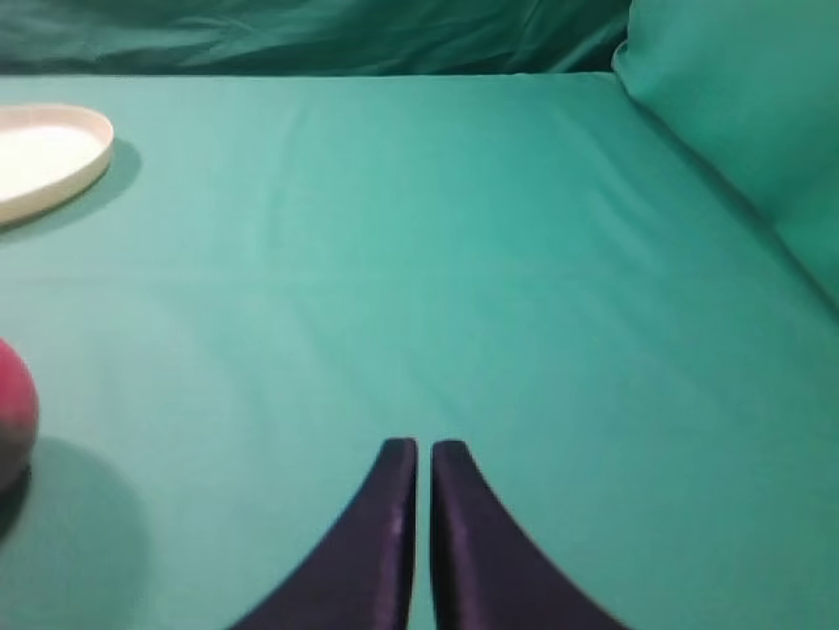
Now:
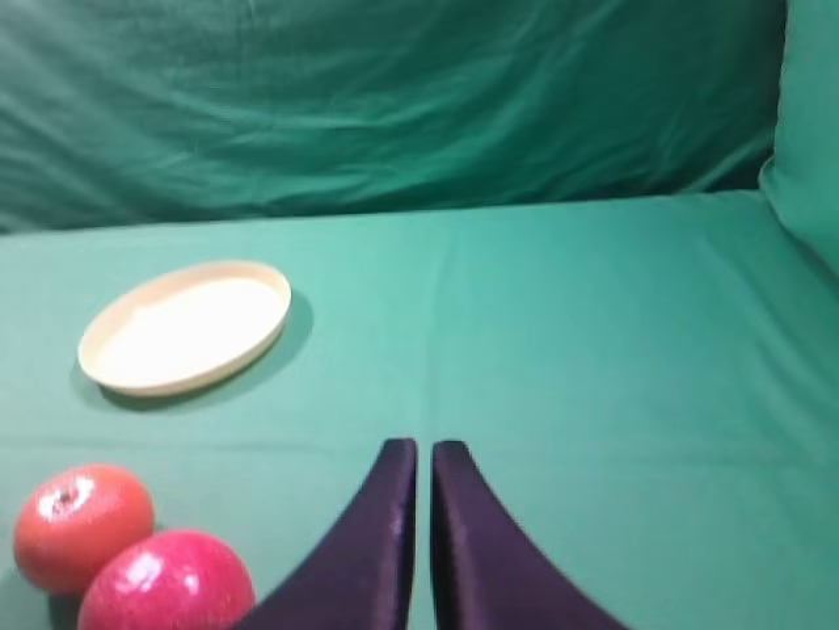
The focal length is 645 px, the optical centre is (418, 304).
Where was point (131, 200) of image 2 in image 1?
out of view
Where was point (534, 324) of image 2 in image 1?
[385, 174]
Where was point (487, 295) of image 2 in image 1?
[338, 149]
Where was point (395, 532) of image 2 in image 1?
on the gripper
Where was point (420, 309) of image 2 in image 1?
[264, 158]
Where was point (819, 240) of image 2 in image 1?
[663, 105]
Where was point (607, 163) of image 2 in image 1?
[471, 38]
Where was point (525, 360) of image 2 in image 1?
[373, 203]
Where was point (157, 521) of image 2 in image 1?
out of view
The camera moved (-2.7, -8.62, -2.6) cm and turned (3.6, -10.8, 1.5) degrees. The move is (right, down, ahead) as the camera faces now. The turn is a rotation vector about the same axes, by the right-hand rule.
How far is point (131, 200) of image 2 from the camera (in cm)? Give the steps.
Same point in image 1: out of view, so can't triangulate
Estimated depth ≈ 83.0 cm
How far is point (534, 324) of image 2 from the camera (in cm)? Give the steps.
Same point in image 1: (385, 174)
Lens distortion: small
Without the rotation = (385, 174) rotated by (-3.6, 10.8, -1.5) degrees = (504, 214)
Shift in y = 214 - 324 = -110 px
Pixels from centre = 214 - 304 = -90 px
Depth = (focal length * move down - pixels from centre * move ahead) / shift = (645 * (-8.62) - (-90) * (-2.6)) / (-110) = (-5559.9 - 234) / (-110) = -5793.9 / (-110) = 52.7 cm
